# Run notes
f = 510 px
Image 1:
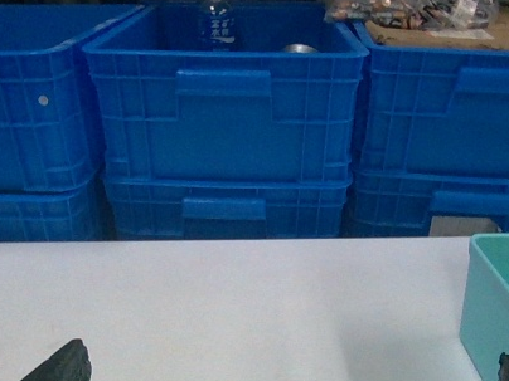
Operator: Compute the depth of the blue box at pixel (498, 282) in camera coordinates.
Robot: The depth is 37.5cm.
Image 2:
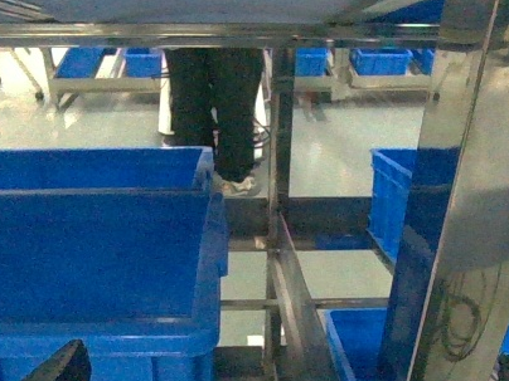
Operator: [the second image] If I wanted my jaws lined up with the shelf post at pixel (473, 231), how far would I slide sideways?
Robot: That's 7.0cm to the right.
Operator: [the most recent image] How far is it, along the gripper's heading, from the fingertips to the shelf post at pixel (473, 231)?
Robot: The shelf post at pixel (473, 231) is 8.5cm ahead.
